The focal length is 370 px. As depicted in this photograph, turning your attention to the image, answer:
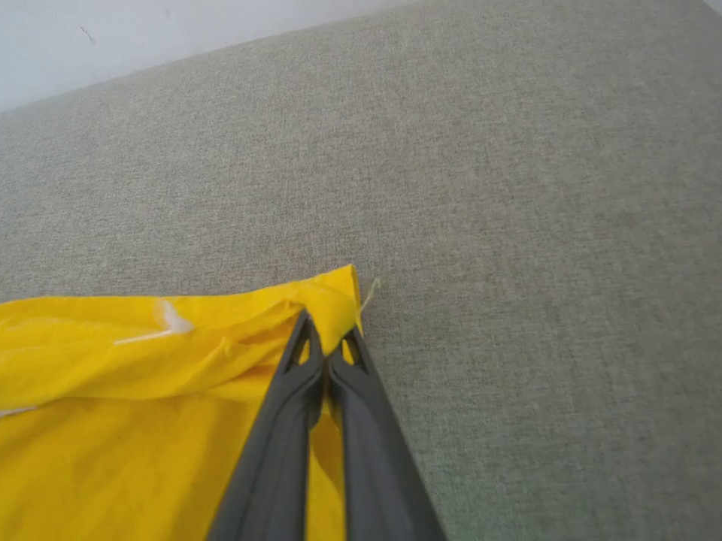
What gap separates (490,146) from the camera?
197 millimetres

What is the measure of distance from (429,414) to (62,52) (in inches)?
22.54

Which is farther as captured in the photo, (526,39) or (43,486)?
(526,39)

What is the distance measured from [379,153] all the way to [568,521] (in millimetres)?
176

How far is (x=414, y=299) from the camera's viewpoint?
161 millimetres

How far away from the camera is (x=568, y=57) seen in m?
0.229

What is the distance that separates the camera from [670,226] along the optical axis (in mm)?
167

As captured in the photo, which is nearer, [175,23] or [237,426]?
[237,426]

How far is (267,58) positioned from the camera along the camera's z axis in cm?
27.8

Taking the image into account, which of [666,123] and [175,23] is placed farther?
[175,23]

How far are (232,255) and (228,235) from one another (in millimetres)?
13

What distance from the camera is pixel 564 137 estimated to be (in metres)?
0.196

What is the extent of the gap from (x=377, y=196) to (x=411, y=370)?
0.286ft

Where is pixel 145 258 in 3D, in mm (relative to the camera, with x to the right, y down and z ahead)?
(-115, -7, 187)

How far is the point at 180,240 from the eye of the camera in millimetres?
189

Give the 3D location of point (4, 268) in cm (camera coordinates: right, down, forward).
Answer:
(-21.4, -0.1, 19.9)

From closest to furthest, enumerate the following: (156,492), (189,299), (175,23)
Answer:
(156,492) < (189,299) < (175,23)

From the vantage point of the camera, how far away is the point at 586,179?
7.16 inches

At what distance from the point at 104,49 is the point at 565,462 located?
578 millimetres

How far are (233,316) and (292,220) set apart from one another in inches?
2.52

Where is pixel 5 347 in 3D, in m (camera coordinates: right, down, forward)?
(-0.155, 0.034, 0.145)

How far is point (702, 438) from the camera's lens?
0.131 metres

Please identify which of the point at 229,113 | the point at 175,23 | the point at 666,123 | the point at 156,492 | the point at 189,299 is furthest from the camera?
the point at 175,23
